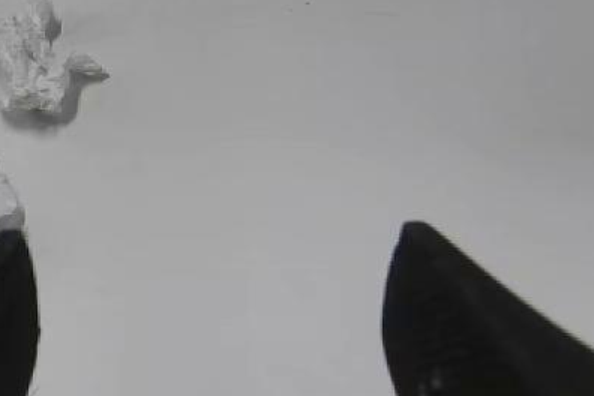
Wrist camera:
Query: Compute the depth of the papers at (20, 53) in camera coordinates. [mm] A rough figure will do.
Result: 404 mm.
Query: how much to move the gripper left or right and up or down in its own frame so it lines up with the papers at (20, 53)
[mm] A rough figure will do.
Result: Left by 102 mm; down by 54 mm.
